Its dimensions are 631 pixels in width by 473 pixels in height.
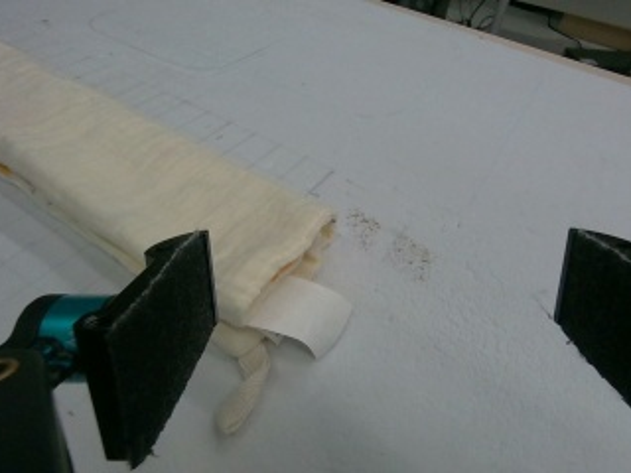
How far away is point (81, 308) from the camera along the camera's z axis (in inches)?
3.01

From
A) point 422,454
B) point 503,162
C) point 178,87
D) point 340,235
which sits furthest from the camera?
point 178,87

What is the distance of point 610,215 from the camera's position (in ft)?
0.768

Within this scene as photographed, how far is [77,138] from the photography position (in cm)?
22.6

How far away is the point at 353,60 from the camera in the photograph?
0.347 meters

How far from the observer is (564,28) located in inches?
84.58

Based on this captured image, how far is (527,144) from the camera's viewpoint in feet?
0.913

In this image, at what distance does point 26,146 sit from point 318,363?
176 millimetres

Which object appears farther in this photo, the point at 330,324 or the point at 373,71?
the point at 373,71

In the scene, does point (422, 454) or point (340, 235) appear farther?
point (340, 235)

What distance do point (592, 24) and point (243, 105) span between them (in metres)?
2.443

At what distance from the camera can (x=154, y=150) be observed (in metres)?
0.223

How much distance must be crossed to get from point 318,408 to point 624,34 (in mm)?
2510

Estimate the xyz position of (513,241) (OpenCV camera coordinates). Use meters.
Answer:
(0.103, 0.003, 0.217)

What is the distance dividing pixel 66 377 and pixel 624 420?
18.3cm

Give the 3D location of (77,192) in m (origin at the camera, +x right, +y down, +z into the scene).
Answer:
(-0.108, -0.020, 0.201)

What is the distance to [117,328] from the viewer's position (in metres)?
0.065

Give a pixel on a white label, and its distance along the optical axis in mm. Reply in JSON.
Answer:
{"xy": [302, 316], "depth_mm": 171}
